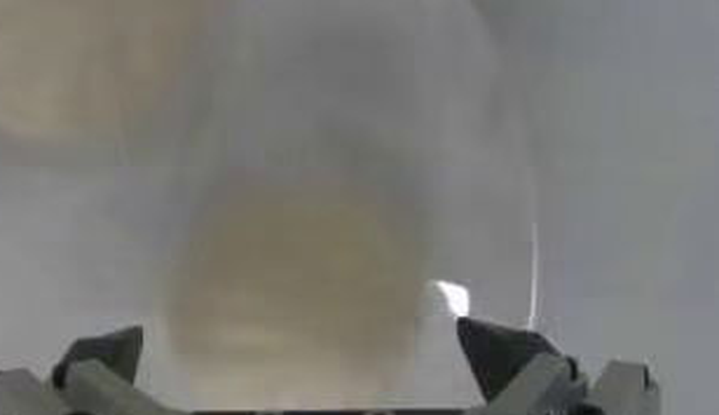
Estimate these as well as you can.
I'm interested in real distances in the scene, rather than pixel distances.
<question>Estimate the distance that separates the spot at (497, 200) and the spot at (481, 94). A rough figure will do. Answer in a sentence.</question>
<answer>The distance is about 4 cm.</answer>
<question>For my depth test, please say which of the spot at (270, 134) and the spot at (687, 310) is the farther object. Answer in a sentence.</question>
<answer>That's the spot at (687, 310).</answer>
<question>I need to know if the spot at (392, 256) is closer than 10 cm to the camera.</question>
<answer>No.</answer>
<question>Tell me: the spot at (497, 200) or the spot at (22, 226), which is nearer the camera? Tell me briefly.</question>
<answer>The spot at (22, 226), I think.</answer>
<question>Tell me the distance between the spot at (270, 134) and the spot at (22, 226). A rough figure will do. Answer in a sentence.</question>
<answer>It comes to 8 cm.</answer>
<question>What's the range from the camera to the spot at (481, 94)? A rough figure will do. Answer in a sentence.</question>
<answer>It's 25 cm away.</answer>
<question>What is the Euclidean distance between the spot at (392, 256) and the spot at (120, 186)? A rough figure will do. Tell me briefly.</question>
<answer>Close to 9 cm.</answer>
